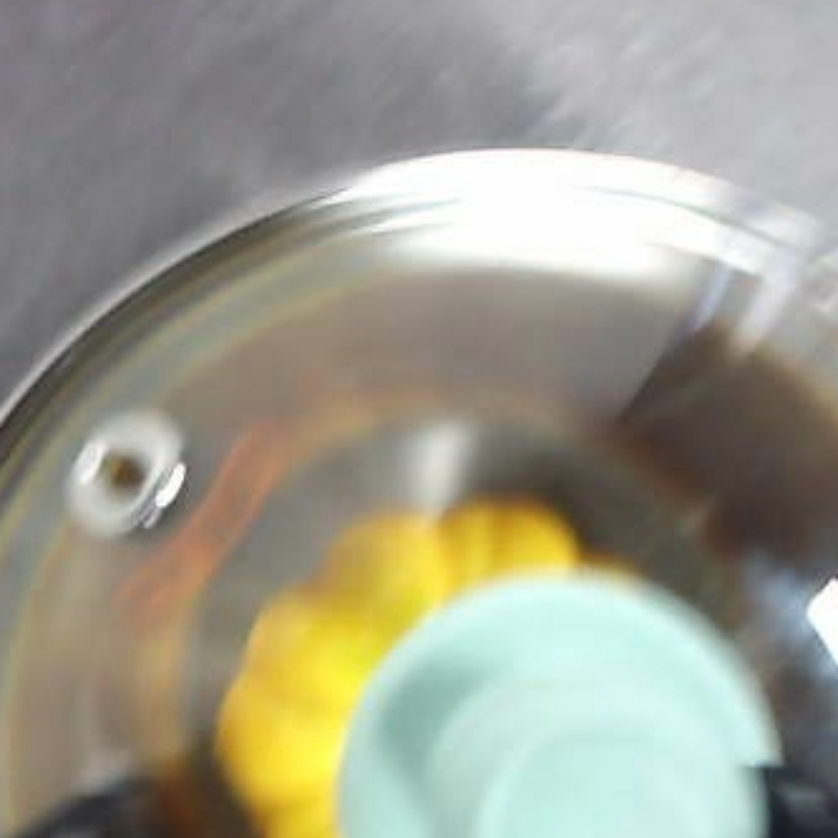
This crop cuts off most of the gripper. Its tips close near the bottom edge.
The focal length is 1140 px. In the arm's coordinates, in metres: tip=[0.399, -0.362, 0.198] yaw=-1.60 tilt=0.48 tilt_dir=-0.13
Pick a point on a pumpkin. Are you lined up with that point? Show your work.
Pumpkin: at (288, 693)
Where the gripper would land: (460, 804)
Offset right in the picture ~ -0.023 m
Offset up in the picture ~ 0.011 m
Picture right, in the arm's axes = (cos(yaw), sin(yaw)) = (cos(-1.60), sin(-1.60)) = (-0.029, -1.000)
Picture up, in the arm's axes = (-sin(yaw), cos(yaw)) = (1.000, -0.029)
Move = offset right * picture right + offset up * picture up = -0.023 * (-0.029, -1.000) + 0.011 * (1.000, -0.029) = (0.012, 0.023) m
Target = tip + move = (0.399, -0.362) + (0.012, 0.023) = (0.411, -0.339) m
Length of the move = sqrt(0.012**2 + 0.023**2) = 0.026 m
Lined up (within 0.02 m)? 0.026 >= 0.02, so no
